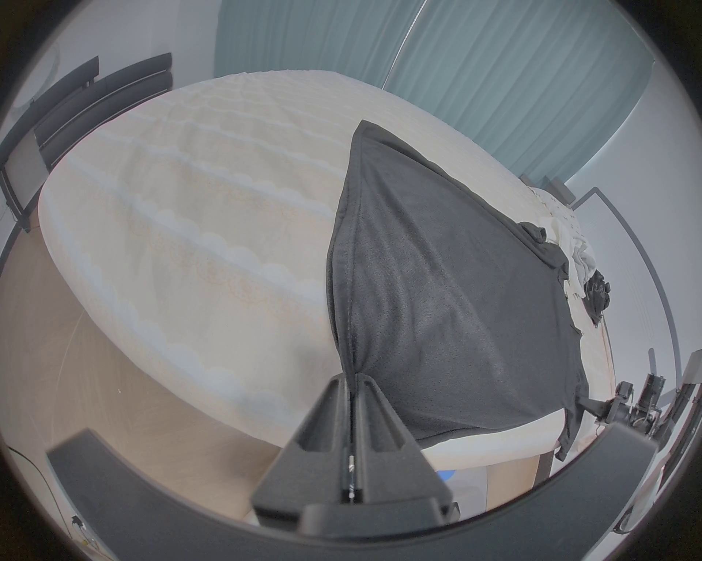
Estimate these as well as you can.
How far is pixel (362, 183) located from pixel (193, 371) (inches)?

Just about 8.8 inches.

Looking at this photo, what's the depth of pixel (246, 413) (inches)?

About 3.4 inches from the camera.

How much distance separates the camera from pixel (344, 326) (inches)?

Looks like 4.6 inches.

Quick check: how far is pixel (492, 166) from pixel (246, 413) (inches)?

Around 42.4 inches, point to point.

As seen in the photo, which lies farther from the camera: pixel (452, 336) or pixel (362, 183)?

I'd go with pixel (362, 183).

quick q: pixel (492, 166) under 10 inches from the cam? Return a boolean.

false

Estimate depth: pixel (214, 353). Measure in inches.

Maybe 3.6 inches.

